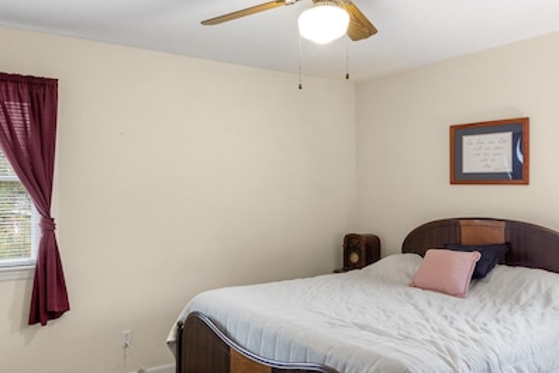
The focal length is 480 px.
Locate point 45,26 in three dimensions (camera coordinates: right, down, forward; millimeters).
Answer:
(-1494, -1028, 2932)

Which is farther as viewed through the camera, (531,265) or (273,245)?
(273,245)

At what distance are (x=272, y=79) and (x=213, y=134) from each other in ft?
2.62

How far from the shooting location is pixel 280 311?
2.58 metres

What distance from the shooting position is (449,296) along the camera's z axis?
3187mm

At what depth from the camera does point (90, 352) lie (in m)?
3.20

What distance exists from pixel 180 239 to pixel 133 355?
92 cm

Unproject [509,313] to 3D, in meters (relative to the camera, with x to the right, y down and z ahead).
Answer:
(1.22, 0.69, 2.78)

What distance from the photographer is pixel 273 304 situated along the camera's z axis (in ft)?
8.93

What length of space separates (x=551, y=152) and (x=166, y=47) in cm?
277

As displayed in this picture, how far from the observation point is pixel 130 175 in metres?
3.42

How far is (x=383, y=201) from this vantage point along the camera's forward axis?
4637 millimetres

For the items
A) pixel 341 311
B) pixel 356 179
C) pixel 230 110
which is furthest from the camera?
pixel 356 179

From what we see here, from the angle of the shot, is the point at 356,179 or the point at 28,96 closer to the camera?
the point at 28,96

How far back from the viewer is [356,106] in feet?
16.0

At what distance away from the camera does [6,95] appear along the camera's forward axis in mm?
2824

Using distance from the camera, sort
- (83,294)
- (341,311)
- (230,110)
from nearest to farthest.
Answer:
(341,311)
(83,294)
(230,110)

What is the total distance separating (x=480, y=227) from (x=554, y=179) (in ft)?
1.88

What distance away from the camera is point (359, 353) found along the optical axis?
2010 millimetres

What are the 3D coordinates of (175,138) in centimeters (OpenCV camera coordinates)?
(-81, -37, 365)

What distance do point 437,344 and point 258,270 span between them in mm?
2122

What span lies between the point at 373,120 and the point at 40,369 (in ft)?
11.6
